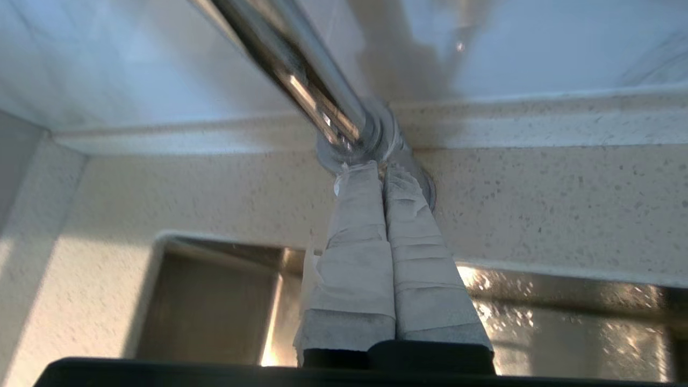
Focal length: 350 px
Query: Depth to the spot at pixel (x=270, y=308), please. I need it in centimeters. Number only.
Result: 51.7
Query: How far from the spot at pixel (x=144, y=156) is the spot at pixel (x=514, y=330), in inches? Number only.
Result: 18.6
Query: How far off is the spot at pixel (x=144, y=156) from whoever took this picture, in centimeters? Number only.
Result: 38.7
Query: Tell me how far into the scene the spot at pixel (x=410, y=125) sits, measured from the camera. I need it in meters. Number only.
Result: 0.240
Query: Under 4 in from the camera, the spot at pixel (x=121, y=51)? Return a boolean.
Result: False
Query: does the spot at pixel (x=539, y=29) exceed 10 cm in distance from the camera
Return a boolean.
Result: True
